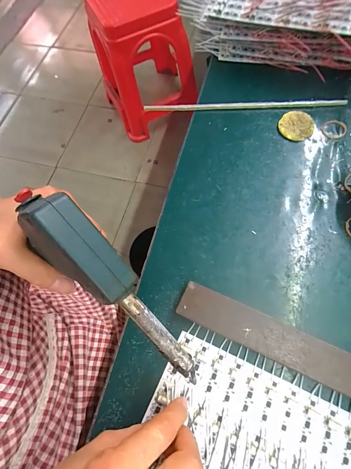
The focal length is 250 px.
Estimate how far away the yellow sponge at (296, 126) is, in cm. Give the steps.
Edges: (277, 126), (314, 126)
Physical span ≈ 4.9 cm
Span in pixels = 314 - 277 = 37 px
Depth = focal length · physical span / span in pixels = 250 · 4.9 / 37 = 33.1 cm
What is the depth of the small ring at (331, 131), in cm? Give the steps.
Edges: (319, 129), (347, 129)
Physical span ≈ 3.5 cm
Span in pixels = 347 - 319 = 28 px
Depth = focal length · physical span / span in pixels = 250 · 3.5 / 28 = 31.2 cm
